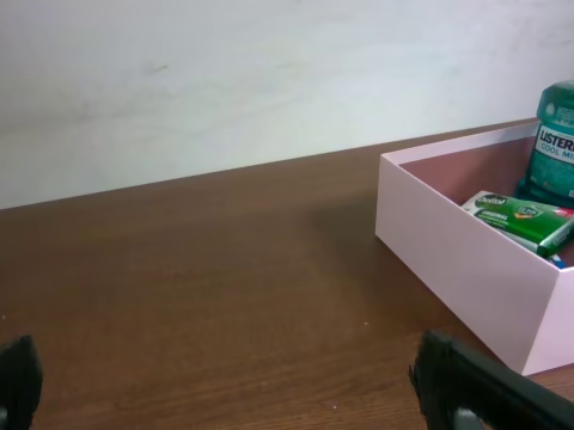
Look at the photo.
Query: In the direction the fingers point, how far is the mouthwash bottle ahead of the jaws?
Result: 10.5 in
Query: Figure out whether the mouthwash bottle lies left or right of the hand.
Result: right
